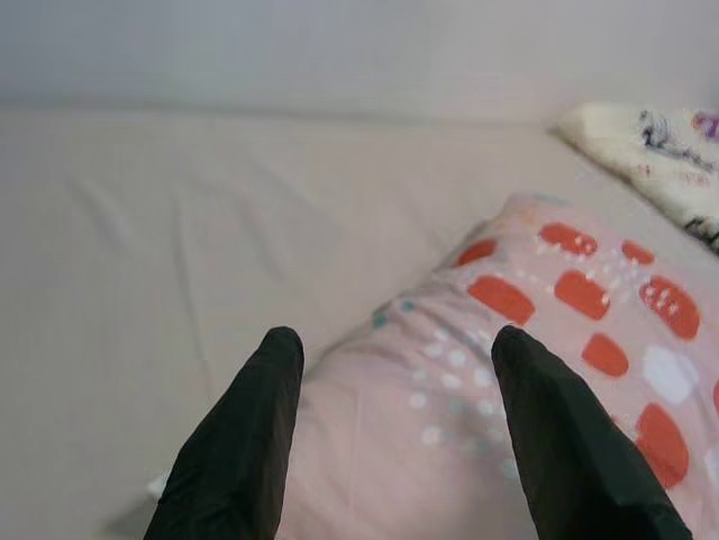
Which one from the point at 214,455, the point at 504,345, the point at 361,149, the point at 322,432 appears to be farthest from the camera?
the point at 361,149

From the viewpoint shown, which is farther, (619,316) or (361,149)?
(361,149)

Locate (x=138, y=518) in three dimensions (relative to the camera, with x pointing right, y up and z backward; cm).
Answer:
(-19.0, -20.7, -38.4)

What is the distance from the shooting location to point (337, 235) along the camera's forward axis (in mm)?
680

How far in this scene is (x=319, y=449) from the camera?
291 mm

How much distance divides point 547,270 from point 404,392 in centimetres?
21.8

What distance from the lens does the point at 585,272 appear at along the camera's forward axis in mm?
463

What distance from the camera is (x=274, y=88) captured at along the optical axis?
87.7 cm

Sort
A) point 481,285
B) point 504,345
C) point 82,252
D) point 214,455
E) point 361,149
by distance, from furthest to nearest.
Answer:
point 361,149
point 82,252
point 481,285
point 504,345
point 214,455

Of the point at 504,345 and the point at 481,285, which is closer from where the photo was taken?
the point at 504,345

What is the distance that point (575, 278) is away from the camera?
454mm

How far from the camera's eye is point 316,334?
21.46 inches

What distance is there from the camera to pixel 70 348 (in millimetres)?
479

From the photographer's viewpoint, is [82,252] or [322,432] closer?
[322,432]

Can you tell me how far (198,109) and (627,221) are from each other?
857 mm

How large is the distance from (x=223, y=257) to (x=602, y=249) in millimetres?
464

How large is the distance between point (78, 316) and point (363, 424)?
1.243ft

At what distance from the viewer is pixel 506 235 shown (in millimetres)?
503

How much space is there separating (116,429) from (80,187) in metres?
0.389

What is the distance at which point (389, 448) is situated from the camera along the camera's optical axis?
29.9cm

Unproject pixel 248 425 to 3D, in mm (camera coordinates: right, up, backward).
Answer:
(-18, -24, -70)

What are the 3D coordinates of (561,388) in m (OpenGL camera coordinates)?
(0.034, -0.020, -0.079)

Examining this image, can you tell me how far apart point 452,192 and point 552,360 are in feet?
2.512
